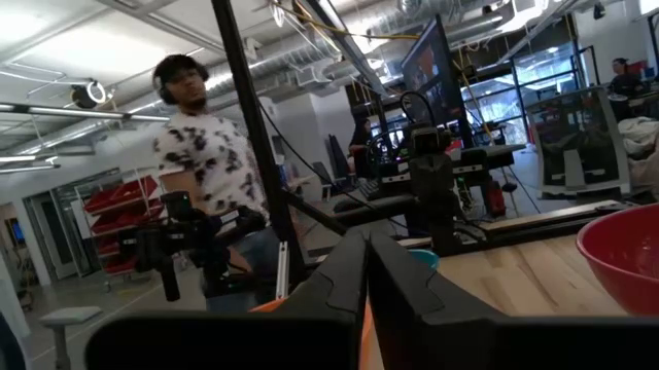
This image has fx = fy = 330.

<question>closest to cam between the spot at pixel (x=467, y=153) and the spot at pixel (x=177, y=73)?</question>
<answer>The spot at pixel (x=467, y=153)</answer>
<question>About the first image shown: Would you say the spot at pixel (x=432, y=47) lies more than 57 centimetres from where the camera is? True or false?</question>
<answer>True</answer>
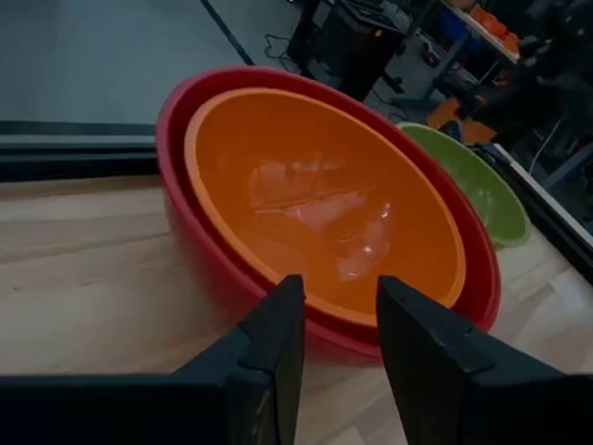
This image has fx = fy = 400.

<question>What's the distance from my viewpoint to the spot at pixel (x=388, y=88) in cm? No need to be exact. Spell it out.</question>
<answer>Three hundred forty-five centimetres</answer>
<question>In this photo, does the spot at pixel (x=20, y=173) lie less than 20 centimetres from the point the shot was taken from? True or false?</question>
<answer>False</answer>
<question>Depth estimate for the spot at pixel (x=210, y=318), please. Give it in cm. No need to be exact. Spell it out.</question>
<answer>Twenty-nine centimetres</answer>
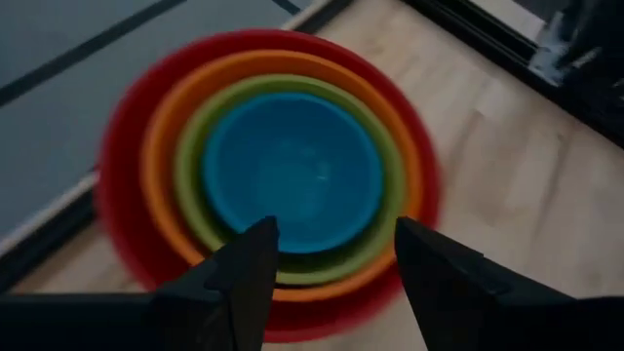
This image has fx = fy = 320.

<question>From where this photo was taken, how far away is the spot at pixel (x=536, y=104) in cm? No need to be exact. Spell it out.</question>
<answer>Forty-eight centimetres</answer>
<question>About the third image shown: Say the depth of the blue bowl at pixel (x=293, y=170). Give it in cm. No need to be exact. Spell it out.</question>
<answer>Thirty-one centimetres</answer>
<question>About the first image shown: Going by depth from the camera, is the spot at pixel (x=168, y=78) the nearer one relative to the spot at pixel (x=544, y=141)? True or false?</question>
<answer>True</answer>
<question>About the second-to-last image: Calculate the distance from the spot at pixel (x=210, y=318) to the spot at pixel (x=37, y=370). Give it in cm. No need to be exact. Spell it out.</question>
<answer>Eleven centimetres</answer>
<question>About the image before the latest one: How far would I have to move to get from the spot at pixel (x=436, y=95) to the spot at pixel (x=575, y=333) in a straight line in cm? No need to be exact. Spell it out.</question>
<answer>Three hundred thirty-eight centimetres</answer>
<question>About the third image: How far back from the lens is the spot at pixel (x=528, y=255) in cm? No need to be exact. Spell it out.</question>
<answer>Thirty-seven centimetres</answer>
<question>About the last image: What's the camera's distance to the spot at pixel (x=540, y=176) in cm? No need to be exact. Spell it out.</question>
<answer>Forty-two centimetres</answer>
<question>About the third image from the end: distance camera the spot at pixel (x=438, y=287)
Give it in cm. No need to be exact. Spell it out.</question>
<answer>Seven centimetres</answer>
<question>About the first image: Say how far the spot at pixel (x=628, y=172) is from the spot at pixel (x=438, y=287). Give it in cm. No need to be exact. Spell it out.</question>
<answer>Two hundred forty-seven centimetres</answer>
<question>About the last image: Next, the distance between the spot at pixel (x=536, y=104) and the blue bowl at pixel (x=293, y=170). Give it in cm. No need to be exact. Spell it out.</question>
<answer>Forty-one centimetres</answer>
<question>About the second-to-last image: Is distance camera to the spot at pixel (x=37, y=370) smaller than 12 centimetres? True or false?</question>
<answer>False</answer>
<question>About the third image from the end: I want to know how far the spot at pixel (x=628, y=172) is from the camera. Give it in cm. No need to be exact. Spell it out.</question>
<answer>One hundred eighty-eight centimetres</answer>
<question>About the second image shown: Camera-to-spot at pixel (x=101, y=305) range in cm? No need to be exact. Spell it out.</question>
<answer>Twenty-six centimetres</answer>
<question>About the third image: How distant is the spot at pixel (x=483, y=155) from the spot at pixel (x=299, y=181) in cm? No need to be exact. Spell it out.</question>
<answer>Twenty-seven centimetres</answer>
